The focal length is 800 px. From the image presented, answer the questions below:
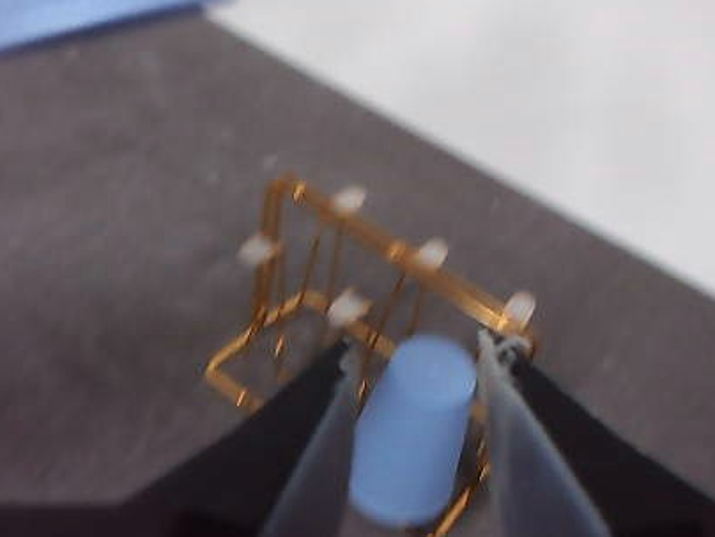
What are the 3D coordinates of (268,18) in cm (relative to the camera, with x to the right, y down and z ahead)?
(-11.8, -32.9, 104.6)

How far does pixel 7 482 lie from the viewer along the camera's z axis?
0.57 meters

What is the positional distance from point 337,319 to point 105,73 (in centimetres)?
56.3

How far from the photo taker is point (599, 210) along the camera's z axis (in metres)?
0.89

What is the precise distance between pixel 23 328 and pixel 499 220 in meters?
0.48

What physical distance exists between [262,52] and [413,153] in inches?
10.49

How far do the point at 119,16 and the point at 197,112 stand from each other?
29.82 inches

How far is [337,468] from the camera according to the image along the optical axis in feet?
0.37

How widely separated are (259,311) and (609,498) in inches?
23.92

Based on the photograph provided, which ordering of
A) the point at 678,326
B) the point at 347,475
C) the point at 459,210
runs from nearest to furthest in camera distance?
1. the point at 347,475
2. the point at 678,326
3. the point at 459,210

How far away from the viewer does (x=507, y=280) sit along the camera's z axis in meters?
0.81

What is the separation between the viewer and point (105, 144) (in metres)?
0.85

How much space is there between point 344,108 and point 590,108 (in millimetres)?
312

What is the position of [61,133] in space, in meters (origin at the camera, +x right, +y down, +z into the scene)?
(-0.304, -0.140, 0.849)

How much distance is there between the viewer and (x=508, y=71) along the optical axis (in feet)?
2.86

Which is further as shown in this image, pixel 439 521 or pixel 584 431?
pixel 439 521

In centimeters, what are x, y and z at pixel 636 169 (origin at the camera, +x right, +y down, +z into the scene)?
(30.2, -10.7, 83.7)

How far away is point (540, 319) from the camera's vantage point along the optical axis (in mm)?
774

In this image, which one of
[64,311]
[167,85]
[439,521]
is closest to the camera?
[439,521]

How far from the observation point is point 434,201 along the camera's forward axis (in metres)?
0.88

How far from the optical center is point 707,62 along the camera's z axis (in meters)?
0.74

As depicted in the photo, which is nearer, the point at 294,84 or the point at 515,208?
the point at 515,208

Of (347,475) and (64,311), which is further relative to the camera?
(64,311)
